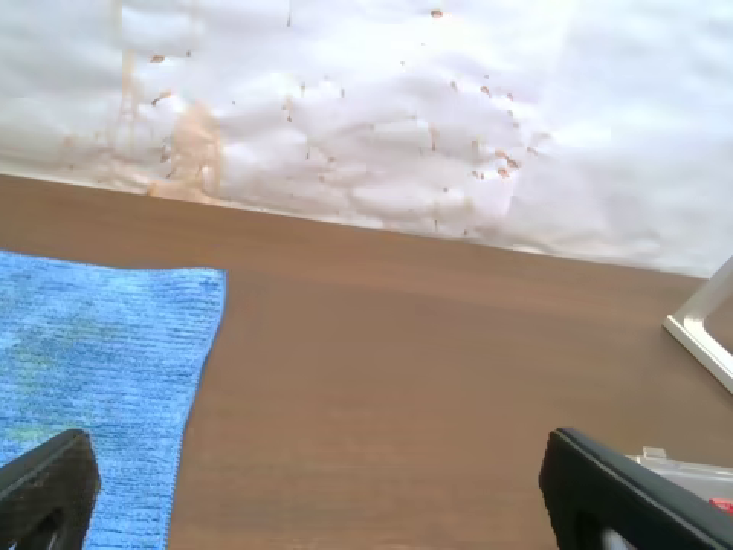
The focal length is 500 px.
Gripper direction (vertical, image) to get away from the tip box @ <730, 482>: up.
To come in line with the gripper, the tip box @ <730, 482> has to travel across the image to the left.
